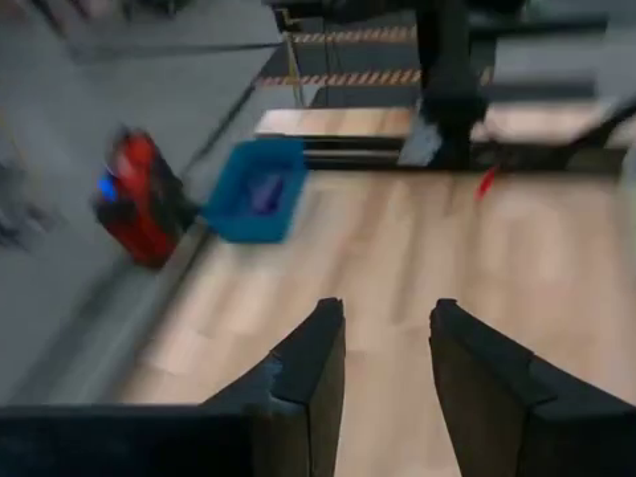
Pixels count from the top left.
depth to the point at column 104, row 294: 1.89 metres
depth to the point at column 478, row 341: 0.08 metres
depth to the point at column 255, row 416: 0.04 metres
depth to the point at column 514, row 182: 0.65 metres
